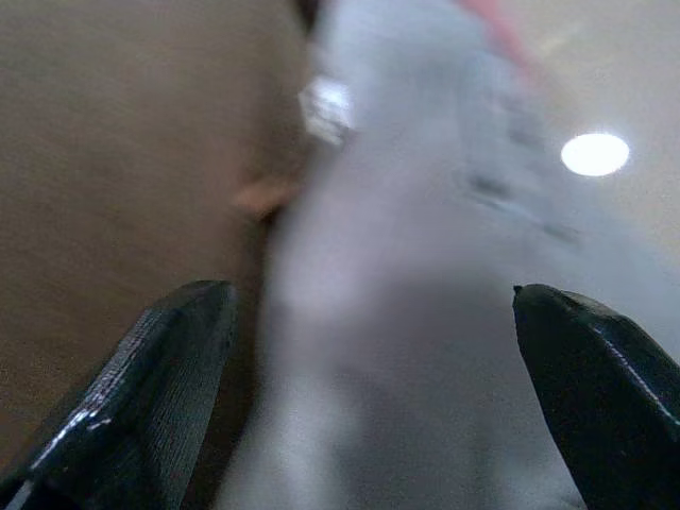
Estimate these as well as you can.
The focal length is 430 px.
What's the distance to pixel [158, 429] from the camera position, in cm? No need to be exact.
7
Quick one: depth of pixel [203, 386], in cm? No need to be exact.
8
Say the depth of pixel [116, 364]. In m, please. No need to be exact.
0.07
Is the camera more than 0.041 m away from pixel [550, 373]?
Yes
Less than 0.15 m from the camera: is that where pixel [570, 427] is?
Yes
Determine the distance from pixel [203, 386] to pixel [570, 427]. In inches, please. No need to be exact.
3
